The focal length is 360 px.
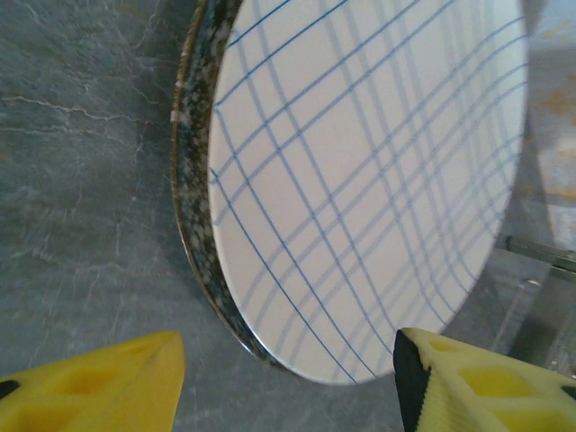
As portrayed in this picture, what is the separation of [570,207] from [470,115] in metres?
0.298

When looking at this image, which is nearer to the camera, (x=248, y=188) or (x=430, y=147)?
(x=248, y=188)

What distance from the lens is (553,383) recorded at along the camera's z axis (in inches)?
2.47

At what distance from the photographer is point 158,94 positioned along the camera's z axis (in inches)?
5.35

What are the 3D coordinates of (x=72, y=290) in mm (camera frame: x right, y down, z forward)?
(-80, 28, 133)

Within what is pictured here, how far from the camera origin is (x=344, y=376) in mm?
197

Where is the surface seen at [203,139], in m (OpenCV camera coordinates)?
(-0.031, -0.030, 0.138)

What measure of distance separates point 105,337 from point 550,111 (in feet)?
1.334

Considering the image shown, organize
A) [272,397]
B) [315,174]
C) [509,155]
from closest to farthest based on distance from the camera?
[315,174] → [272,397] → [509,155]

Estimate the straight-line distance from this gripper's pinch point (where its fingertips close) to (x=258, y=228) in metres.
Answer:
0.058

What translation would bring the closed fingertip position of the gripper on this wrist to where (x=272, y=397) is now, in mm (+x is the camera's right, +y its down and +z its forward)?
(-8, 74, 119)

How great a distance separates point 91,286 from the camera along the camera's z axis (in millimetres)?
136

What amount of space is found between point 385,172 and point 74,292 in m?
0.157

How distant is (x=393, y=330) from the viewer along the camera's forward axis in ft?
0.754

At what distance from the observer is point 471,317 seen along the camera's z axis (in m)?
0.371

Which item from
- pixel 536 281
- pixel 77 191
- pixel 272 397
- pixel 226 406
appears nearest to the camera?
pixel 77 191

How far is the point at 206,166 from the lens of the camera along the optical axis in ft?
0.460

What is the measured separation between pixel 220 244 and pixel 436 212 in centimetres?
16.4

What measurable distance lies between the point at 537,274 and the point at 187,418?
0.371 m

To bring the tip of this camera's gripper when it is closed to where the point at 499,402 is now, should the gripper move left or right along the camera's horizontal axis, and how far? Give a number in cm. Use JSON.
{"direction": "right", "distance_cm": 3.5}

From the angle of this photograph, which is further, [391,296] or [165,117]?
[391,296]

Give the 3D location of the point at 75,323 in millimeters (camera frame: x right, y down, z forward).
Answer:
(-81, 41, 136)

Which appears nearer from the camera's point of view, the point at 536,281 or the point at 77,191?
the point at 77,191

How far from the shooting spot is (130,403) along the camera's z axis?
0.223 ft

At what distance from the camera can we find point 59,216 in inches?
4.91

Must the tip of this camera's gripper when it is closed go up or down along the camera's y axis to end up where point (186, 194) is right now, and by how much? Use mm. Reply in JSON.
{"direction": "up", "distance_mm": 43}
